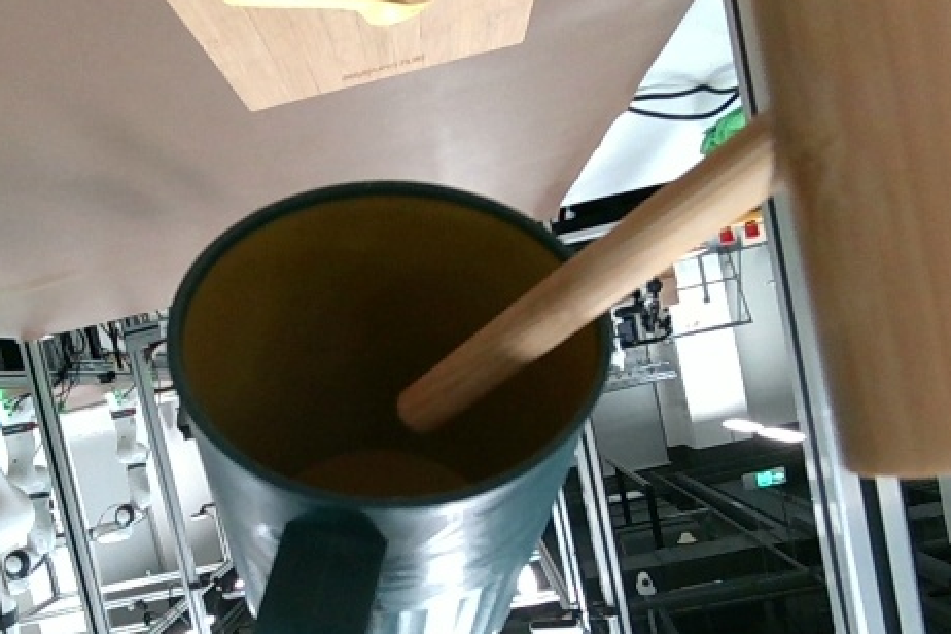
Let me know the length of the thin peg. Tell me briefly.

Roughly 7.8 cm.

